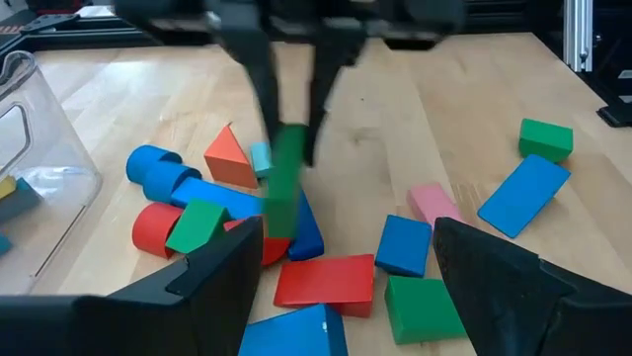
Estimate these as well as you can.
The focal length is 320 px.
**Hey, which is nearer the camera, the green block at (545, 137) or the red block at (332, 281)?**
The red block.

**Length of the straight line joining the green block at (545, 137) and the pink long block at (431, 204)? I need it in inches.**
4.8 inches.

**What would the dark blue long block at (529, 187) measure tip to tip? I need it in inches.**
2.5 inches.

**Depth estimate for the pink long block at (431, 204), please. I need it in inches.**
9.0 inches.

